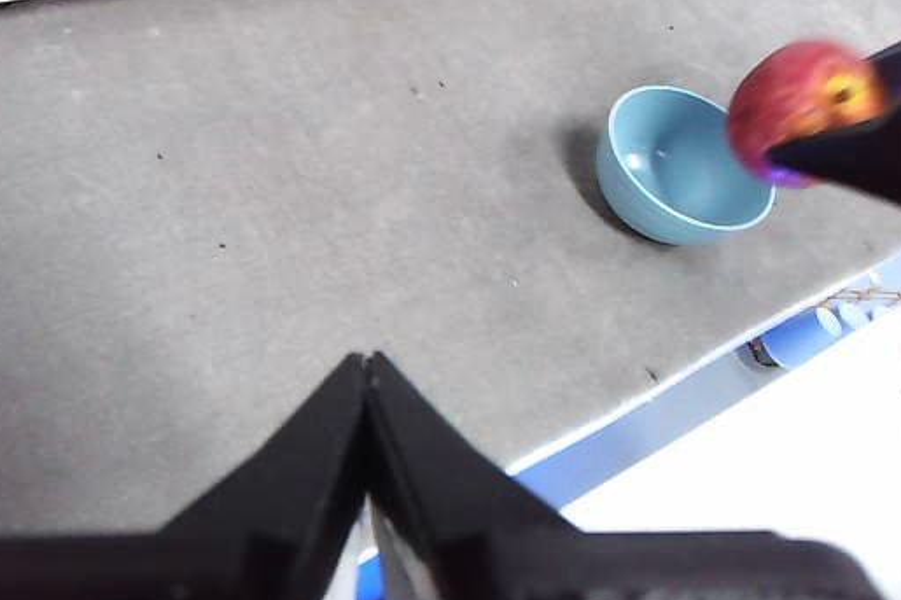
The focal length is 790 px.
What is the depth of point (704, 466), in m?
0.474
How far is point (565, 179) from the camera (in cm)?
56.8
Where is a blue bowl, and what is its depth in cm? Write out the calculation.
Position in the image: (672, 177)
Edge pixels: (627, 95), (718, 236)
Size in the image = √((718 − 627)² + (236 − 95)²) = 168 px
Real size ≈ 11.5 cm
Distance = focal length × real size / size in the image = 790 × 11.5 / 168 = 54.1 cm
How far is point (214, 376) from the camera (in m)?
0.421
